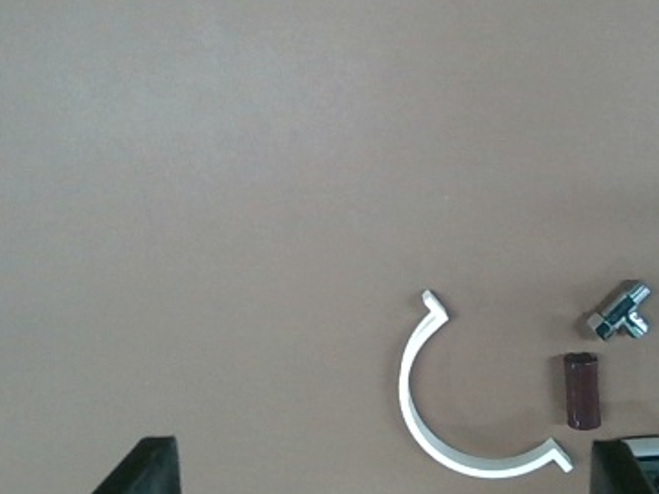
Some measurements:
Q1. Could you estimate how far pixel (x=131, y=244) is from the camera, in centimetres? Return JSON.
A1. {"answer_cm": 65}

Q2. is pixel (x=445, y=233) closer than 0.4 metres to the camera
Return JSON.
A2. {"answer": false}

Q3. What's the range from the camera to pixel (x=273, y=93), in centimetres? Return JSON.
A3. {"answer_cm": 61}

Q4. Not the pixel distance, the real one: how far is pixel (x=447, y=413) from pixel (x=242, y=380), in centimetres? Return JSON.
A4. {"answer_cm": 19}

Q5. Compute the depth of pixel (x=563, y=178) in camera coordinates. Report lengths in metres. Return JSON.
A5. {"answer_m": 0.58}

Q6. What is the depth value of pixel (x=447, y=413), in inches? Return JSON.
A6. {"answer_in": 25}

